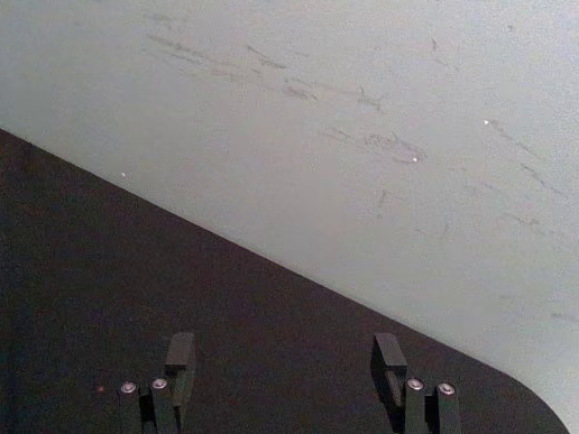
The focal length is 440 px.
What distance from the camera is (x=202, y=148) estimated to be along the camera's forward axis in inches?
16.96

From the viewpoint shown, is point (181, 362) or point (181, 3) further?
point (181, 3)

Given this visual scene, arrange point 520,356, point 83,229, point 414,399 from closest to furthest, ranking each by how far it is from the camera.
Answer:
1. point 414,399
2. point 83,229
3. point 520,356

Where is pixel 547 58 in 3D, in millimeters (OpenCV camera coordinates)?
(194, -120, 341)

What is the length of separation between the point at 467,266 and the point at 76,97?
42.0 centimetres

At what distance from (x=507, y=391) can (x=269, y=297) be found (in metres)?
0.236

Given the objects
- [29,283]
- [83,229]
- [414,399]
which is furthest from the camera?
[83,229]

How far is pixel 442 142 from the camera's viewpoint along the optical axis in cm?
38.0

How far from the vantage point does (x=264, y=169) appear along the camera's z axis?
16.72 inches

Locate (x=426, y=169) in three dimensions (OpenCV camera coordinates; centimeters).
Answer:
(11.9, -4.1, 39.2)

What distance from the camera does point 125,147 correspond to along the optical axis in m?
0.450

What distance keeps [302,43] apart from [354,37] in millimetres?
43

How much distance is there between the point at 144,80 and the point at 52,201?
0.144 m

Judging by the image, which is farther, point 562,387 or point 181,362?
point 562,387

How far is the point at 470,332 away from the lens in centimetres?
44.2

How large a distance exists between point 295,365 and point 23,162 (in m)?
0.331

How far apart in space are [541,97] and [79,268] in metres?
0.388

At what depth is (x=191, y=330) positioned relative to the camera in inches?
13.33

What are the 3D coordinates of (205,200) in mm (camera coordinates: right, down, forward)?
(-86, -17, 452)

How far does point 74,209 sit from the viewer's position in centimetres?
39.7

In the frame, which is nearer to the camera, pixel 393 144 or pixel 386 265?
pixel 393 144

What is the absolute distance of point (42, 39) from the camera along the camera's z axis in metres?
0.426

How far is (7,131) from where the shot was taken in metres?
0.463
